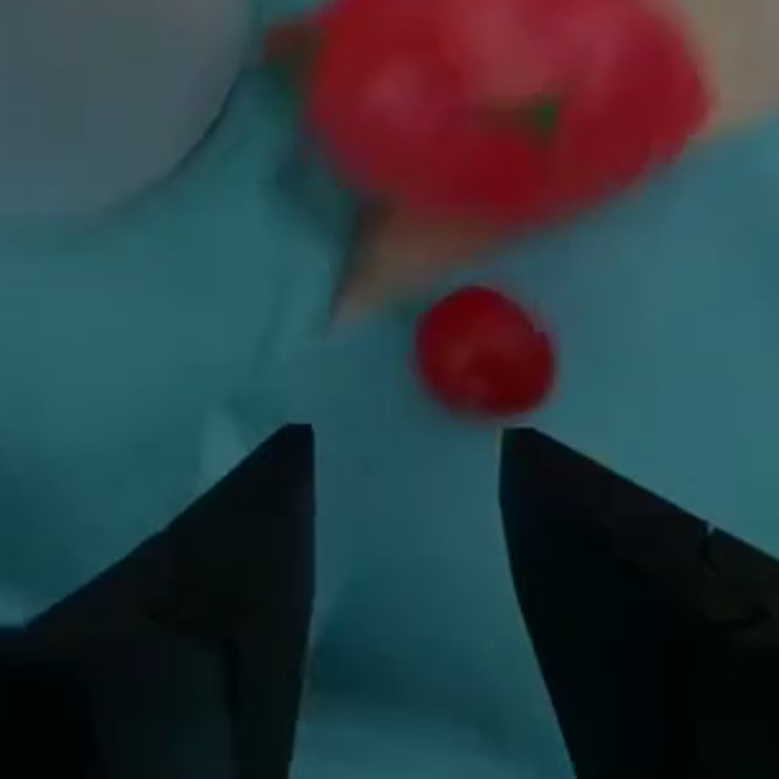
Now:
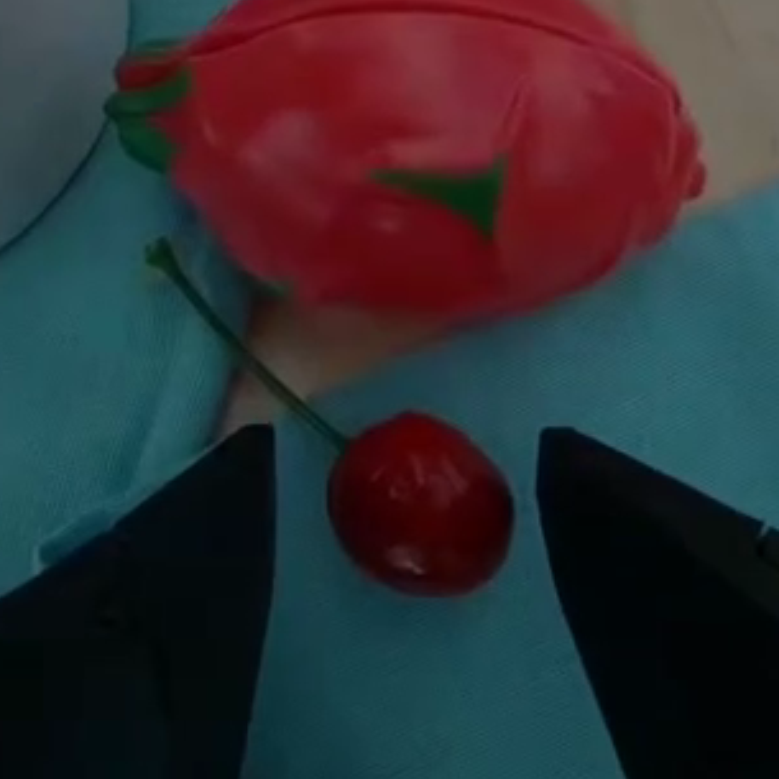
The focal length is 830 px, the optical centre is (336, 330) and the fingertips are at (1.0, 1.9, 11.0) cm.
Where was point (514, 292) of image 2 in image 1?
[567, 194]
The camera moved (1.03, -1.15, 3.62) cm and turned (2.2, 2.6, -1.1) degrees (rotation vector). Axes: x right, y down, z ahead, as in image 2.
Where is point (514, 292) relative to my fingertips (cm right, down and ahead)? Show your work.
Match in image 1: (567, 194)
Lens distortion: small
With the camera's turn undone = (567, 194) rotated by (-2.2, -2.6, 1.1) degrees = (528, 232)
Disparity in y = 232 - 292 = -60 px
Pixels from centre = 232 - 330 = -98 px
Depth = (focal length × move down - pixels from centre × move ahead) / disparity = (830 × (-1.15) - (-98) × 3.62) / (-60) = (-954.5 - (-354.76)) / (-60) = -599.74 / (-60) = 10.0 cm
Right of the camera = (x - centre x) × depth / focal length = (514 - 336) × 10.0 / 830 = 2.1 cm
Down from the camera = (y - centre y) × depth / focal length = (292 - 330) × 10.0 / 830 = -0.5 cm
Offset = (right, down, depth) - fingertips = (2.1, -0.5, 10.0) - (1.0, 1.9, 11.0) = (1.1, -2.4, -1.0) cm
Between the fingers? no
